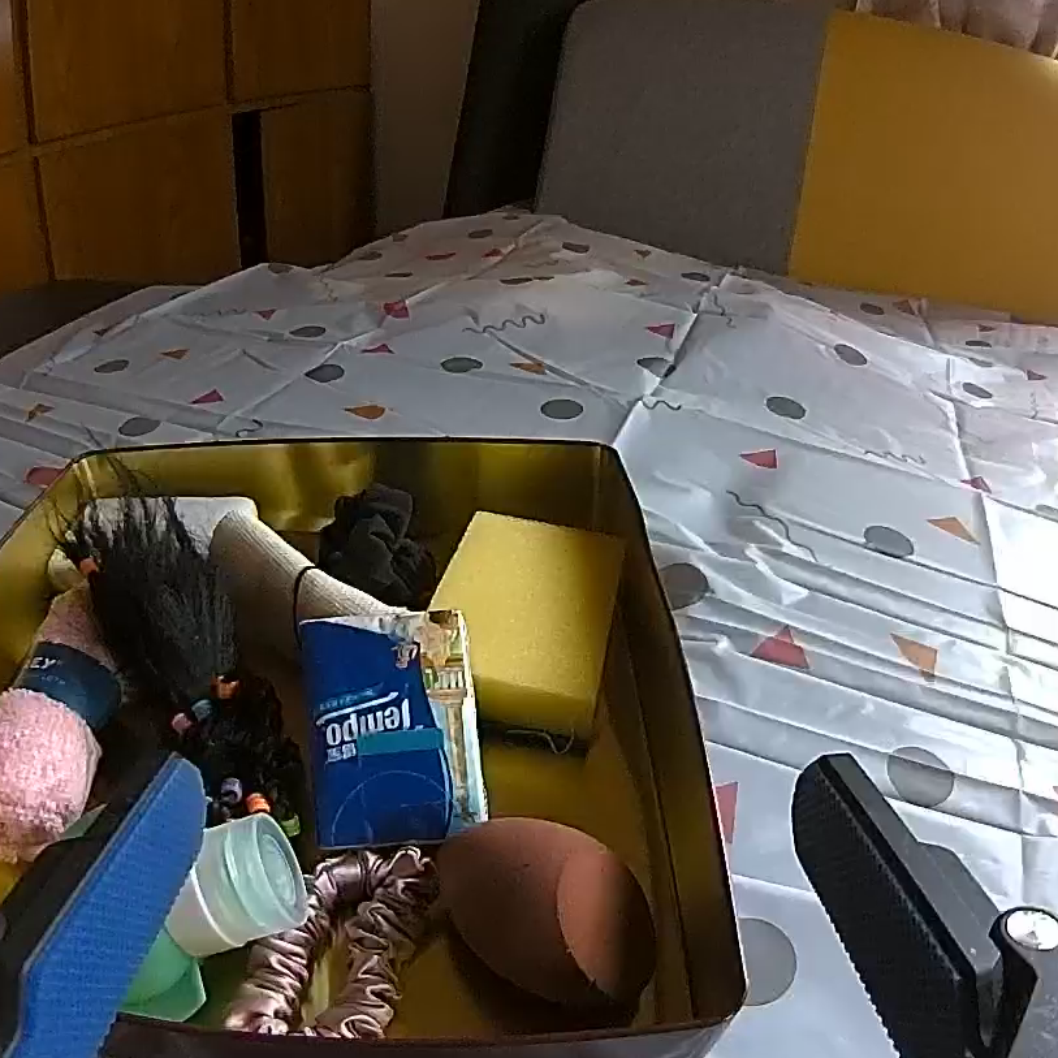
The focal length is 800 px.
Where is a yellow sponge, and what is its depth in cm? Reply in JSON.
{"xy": [535, 591], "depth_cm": 31.3}
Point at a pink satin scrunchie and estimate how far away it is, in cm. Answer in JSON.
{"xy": [375, 897], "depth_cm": 22.0}
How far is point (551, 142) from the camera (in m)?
1.06
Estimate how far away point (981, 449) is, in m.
0.53
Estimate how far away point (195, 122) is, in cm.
107.6
